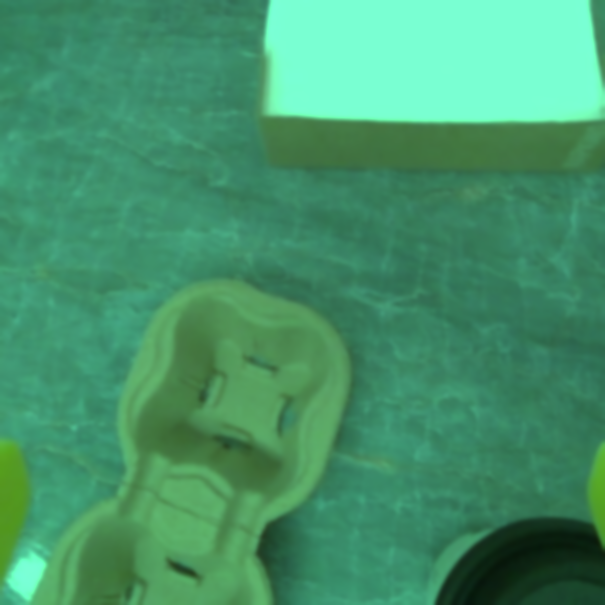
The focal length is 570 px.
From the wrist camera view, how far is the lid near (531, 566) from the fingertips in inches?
4.7 inches.
